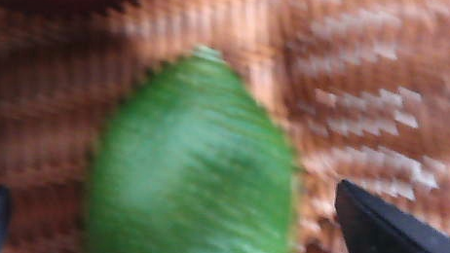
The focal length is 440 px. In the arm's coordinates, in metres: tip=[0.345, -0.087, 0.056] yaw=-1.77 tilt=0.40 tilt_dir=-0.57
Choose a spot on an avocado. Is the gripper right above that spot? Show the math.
Avocado: pixel (192, 190)
Going straight down, the gripper lands at: (178, 195)
Offset right in the picture ≈ 0.000 m
Offset up in the picture ≈ 0.006 m
Picture right, in the arm's axes = (cos(yaw), sin(yaw)) = (cos(-1.77), sin(-1.77)) = (-0.198, -0.980)
Picture up, in the arm's axes = (-sin(yaw), cos(yaw)) = (0.980, -0.198)
Move = offset right × picture right + offset up × picture up = 0.000 × (-0.198, -0.980) + 0.006 × (0.980, -0.198) = (0.006, -0.001) m
Goal = tip + move = (0.345, -0.087) + (0.006, -0.001) = (0.351, -0.088) m
Distance to move = √(0.006² + (-0.001)²) = 0.006 m
Lined up (within 0.02 m)? 0.006 < 0.02, so yes
